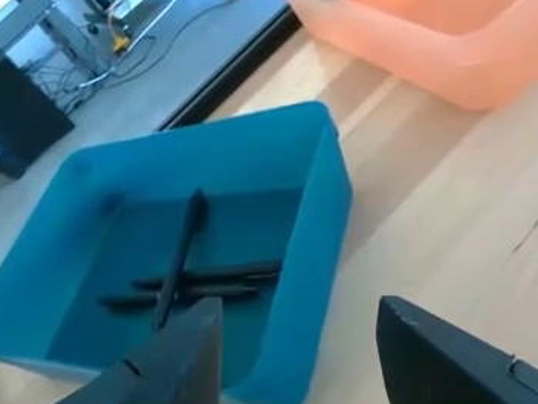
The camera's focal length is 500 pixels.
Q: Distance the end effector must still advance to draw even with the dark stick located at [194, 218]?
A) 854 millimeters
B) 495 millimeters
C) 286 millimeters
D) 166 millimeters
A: C
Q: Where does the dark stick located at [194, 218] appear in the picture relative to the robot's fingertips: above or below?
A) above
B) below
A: A
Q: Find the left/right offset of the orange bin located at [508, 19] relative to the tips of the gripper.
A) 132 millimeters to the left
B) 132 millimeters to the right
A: B
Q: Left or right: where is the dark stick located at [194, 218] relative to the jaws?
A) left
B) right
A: A
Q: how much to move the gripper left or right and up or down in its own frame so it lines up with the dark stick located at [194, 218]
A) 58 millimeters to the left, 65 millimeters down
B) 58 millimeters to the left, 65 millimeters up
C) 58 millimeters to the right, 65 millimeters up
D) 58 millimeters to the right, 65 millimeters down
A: A
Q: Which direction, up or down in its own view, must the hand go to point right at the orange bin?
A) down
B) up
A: B
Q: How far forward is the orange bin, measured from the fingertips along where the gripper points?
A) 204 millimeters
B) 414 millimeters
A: A
